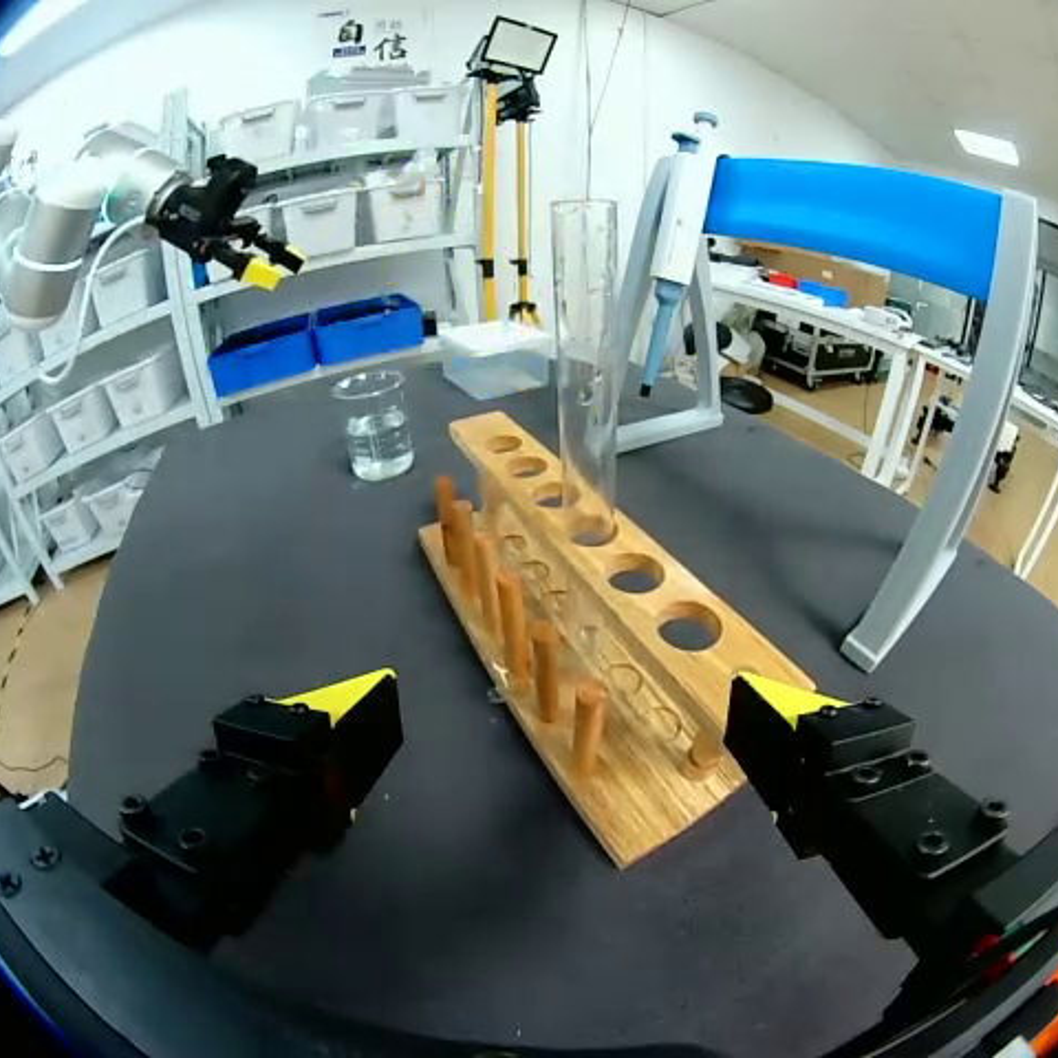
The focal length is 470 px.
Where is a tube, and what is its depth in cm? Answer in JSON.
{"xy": [585, 225], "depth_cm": 11.5}
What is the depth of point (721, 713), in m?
0.118
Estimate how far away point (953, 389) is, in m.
2.478
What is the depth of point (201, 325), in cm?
121.6
